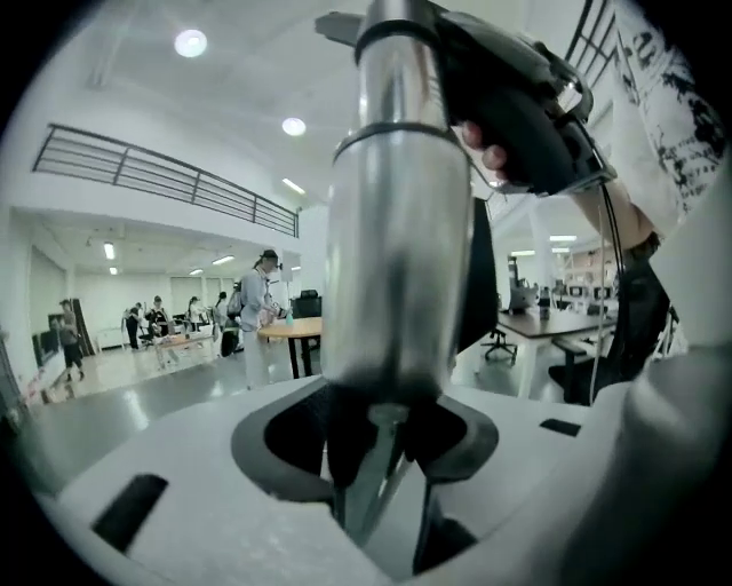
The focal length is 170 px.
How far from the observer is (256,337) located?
5.006ft

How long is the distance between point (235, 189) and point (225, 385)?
3.991 meters

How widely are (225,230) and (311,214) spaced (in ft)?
8.561

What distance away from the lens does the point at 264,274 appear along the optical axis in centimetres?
169.5

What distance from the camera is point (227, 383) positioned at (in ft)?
5.659

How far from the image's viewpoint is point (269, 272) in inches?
69.27

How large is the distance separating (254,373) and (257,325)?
523 millimetres

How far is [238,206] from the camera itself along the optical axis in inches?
126.01

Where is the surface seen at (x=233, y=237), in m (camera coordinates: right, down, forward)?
(-2.726, -1.118, 2.993)

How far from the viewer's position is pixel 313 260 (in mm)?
4798

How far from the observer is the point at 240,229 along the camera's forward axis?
3.151m

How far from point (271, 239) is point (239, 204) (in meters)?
1.168

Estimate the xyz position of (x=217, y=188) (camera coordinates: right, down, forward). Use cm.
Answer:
(-311.3, -218.0, 265.2)

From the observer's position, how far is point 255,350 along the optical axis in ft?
4.989

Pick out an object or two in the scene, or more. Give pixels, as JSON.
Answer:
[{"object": "silver metal wand", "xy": [399, 229]}]
